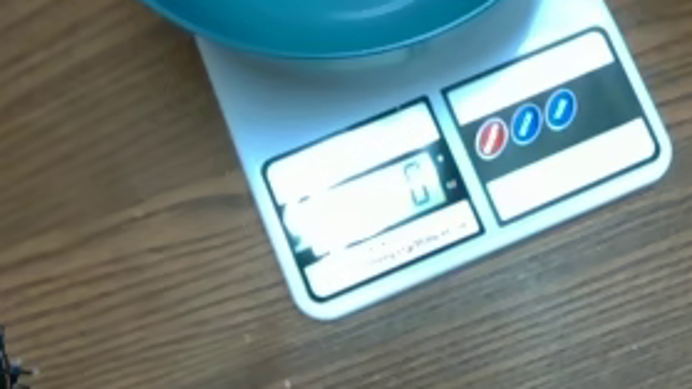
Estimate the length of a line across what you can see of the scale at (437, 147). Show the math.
Actual span ~ 15.1 cm
Opposite edges: (251, 186), (621, 38)
Apparent span = sqrt((621 - 251)**2 + (186 - 38)**2) = 399 px
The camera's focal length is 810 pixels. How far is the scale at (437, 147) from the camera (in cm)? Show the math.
Distance from the camera = focal length * actual span / apparent span = 810 * 15.1 / 399 = 30.7 cm
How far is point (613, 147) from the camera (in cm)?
30.2
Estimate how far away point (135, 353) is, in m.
0.301
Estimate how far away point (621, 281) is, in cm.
30.3
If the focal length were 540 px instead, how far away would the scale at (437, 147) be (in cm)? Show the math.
Distance from the camera = focal length * actual span / apparent span = 540 * 15.1 / 399 = 20.4 cm
